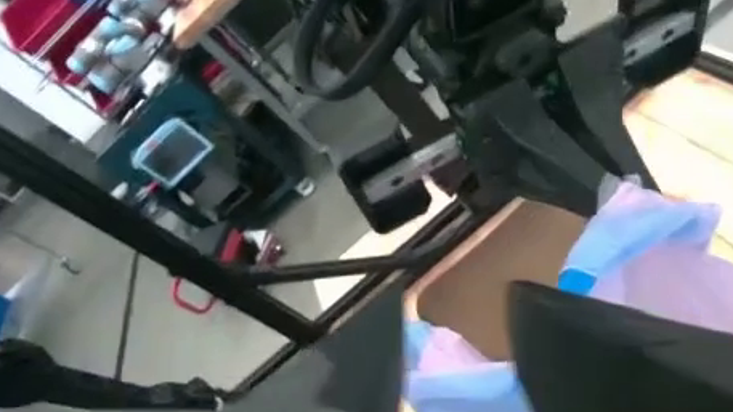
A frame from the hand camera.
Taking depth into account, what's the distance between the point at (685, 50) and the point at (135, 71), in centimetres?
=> ~258.7 cm
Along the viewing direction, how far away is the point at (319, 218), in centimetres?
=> ~259.5 cm
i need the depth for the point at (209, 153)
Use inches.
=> ~103.7 in
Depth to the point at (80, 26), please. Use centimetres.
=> ~392.5 cm
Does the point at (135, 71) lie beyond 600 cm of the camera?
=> no
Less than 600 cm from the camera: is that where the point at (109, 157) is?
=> yes
